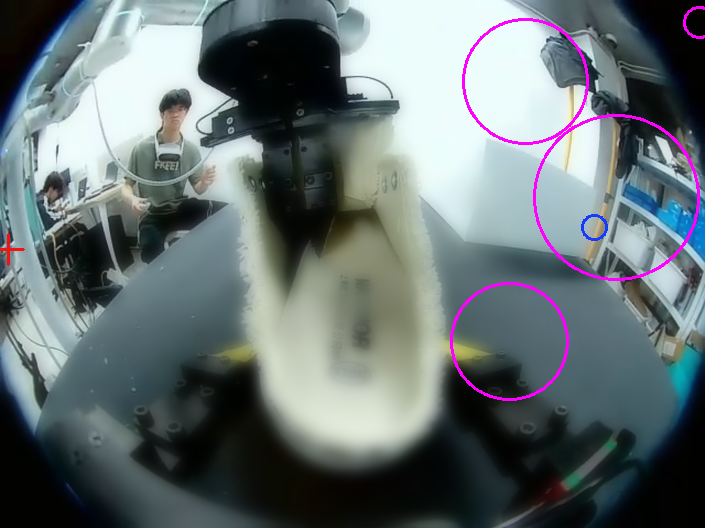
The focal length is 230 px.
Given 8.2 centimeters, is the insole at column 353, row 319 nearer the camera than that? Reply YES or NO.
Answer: NO
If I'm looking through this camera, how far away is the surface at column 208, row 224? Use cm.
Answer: 28.5 centimeters
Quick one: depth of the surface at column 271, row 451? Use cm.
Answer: 7.3 centimeters
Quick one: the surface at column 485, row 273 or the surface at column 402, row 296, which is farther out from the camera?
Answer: the surface at column 485, row 273
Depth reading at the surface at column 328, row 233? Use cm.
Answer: 15.8 centimeters
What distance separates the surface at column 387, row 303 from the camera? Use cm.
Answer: 11.6 centimeters
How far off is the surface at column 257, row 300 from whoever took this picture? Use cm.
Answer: 9.0 centimeters
